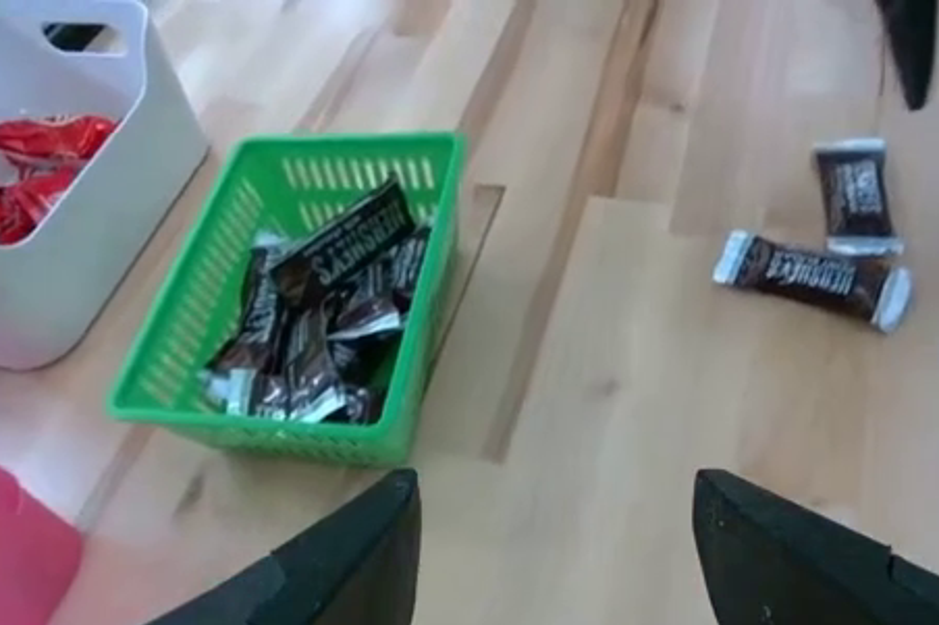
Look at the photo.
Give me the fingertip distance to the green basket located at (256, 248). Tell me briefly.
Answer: roughly 25.6 cm
